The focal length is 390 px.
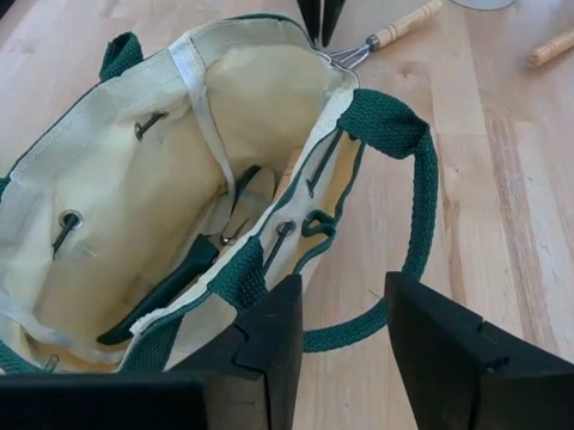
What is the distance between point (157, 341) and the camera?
135 mm

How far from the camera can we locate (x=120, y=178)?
20.8 centimetres

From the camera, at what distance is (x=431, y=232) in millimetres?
191

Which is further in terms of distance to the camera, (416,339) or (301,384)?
(301,384)

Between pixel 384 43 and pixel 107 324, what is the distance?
36.9cm

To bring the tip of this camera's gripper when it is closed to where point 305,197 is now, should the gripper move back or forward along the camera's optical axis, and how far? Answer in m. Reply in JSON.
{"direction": "forward", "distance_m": 0.068}

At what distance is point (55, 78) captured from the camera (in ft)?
1.334

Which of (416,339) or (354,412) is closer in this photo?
(416,339)

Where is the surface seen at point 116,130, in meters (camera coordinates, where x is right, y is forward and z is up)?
(-0.088, 0.203, 0.043)

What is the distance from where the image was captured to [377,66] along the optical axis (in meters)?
0.398

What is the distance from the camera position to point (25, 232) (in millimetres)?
172

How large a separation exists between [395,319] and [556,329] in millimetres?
237

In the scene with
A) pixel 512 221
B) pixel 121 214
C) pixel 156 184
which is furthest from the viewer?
pixel 512 221

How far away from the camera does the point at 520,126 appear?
351 mm

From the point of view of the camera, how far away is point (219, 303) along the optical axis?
0.145 m

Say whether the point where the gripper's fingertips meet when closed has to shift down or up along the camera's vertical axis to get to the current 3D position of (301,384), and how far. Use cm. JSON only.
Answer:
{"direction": "down", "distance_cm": 9.0}

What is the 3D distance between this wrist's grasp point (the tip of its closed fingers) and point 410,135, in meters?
0.103

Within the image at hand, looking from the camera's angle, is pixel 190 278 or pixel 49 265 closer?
pixel 49 265

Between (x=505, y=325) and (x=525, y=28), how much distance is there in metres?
0.348

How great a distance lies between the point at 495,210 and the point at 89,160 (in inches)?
11.48

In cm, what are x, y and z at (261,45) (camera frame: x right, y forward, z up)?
(-1.4, 21.3, 9.2)

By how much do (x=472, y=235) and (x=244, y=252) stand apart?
0.224m

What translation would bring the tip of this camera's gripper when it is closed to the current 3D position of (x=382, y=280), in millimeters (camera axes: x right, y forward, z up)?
(56, 175, -28)

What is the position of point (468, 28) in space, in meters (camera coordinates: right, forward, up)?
(0.203, 0.423, 0.209)

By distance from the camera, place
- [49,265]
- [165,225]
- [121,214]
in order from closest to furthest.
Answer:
[49,265] → [121,214] → [165,225]

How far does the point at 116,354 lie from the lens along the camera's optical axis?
224 millimetres

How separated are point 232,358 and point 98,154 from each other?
0.170 m
